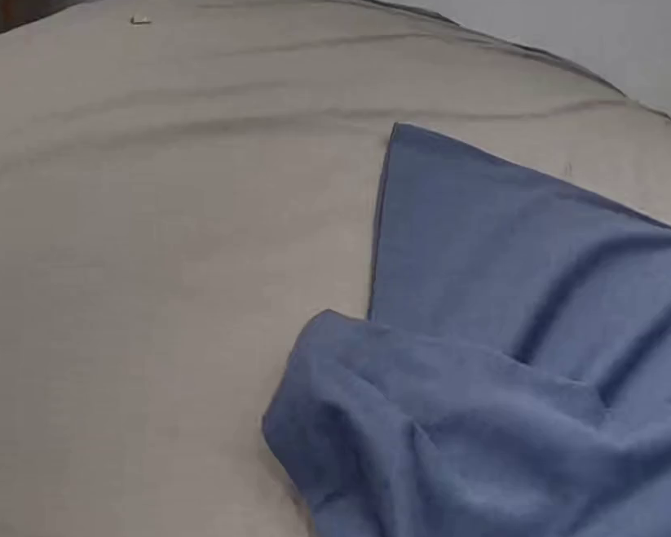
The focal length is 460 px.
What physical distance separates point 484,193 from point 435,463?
0.222m

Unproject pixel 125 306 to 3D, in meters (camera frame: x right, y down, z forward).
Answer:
(-0.090, 0.012, 0.188)

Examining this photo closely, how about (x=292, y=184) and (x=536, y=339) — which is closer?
(x=536, y=339)

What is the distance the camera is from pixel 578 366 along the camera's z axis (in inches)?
7.51

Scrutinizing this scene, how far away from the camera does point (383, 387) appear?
0.163 metres

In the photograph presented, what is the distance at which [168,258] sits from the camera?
0.702 feet

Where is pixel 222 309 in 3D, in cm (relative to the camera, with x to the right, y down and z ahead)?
(-4.7, 1.6, 19.3)

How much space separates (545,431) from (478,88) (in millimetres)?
539

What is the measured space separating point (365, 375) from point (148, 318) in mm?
93

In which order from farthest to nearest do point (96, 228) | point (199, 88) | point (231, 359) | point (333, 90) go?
point (333, 90)
point (199, 88)
point (96, 228)
point (231, 359)

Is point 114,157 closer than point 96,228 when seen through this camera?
No

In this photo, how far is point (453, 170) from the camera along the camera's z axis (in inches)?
12.96

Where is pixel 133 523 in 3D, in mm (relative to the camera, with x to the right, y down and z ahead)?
(-65, 73, 119)

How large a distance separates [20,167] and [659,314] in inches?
16.17

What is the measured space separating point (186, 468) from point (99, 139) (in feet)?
0.862

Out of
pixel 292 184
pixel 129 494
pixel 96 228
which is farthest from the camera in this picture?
pixel 292 184

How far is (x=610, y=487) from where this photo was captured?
0.134 meters

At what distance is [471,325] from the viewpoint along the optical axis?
0.204 metres

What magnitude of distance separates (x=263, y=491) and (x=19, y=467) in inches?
3.44

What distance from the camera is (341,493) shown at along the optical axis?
129mm

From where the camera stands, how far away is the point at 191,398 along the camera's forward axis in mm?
157

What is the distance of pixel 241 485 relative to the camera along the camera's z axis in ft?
0.439
